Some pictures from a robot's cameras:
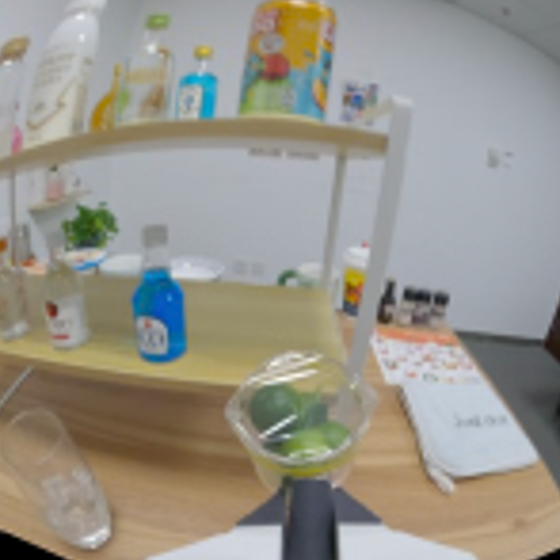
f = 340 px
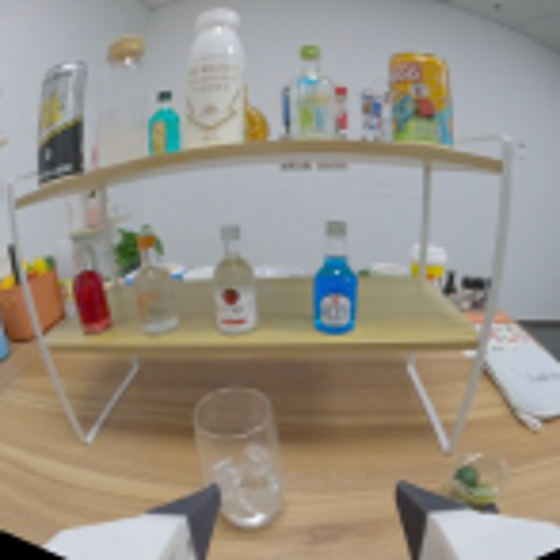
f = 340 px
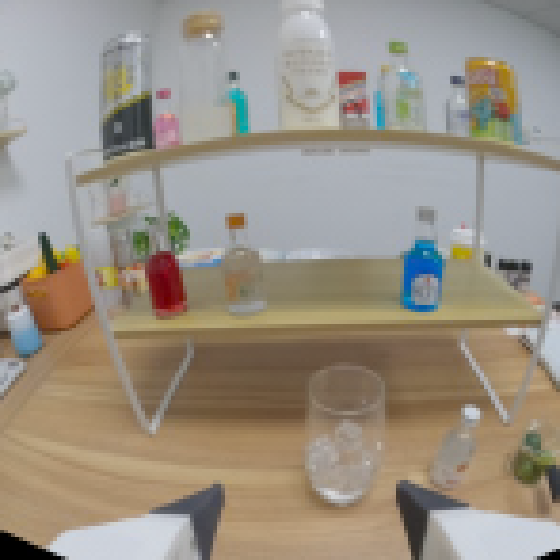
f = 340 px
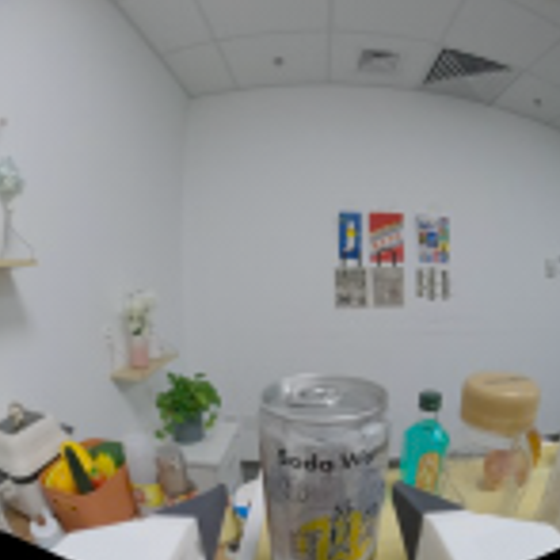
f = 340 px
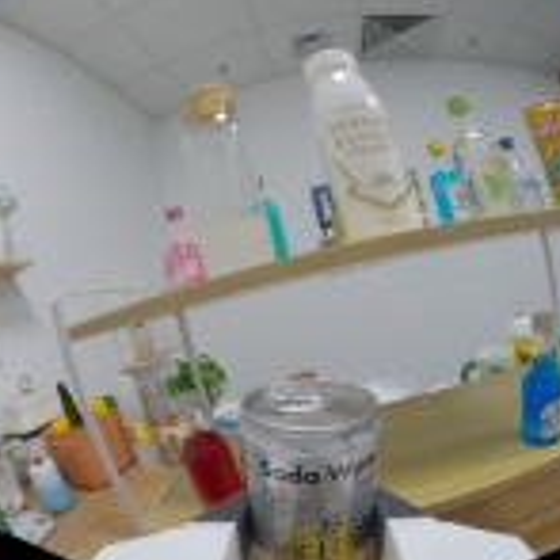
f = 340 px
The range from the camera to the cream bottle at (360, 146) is 18.4 cm.
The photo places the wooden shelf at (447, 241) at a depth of 16.1 cm.
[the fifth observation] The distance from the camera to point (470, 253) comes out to 186.3 cm.
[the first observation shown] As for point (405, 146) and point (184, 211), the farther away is point (184, 211).
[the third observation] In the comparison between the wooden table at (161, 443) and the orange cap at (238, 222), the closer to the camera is the orange cap.
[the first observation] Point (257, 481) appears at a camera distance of 30.4 cm.
